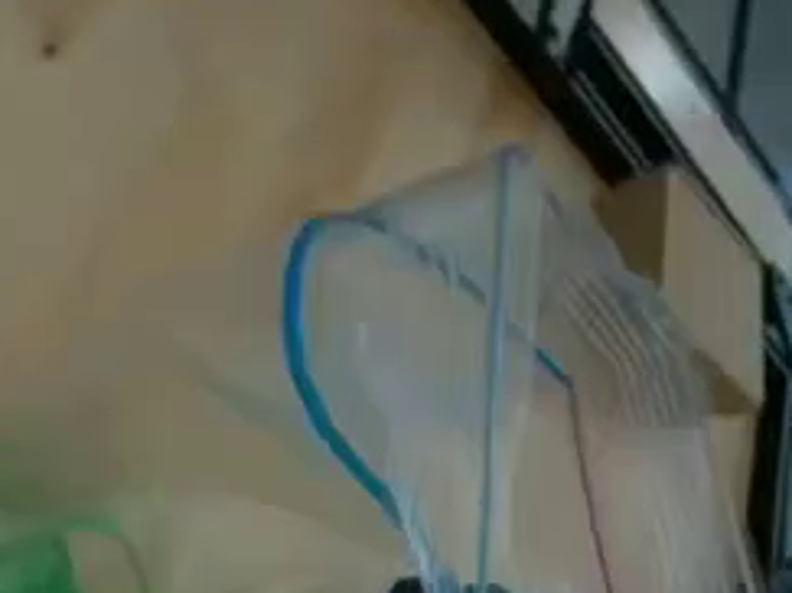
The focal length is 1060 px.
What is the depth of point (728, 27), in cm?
303.2
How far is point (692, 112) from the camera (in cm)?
71.4
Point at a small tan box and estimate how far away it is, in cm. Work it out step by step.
Location: (679, 245)
Endpoints: (639, 176), (762, 376)
Span in pixels = sqrt((762 - 639)^2 + (376 - 176)^2) = 235 px
Actual span: about 13.4 cm
Distance from the camera = focal length * actual span / span in pixels = 1060 * 13.4 / 235 = 60.4 cm
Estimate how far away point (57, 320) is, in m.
0.342
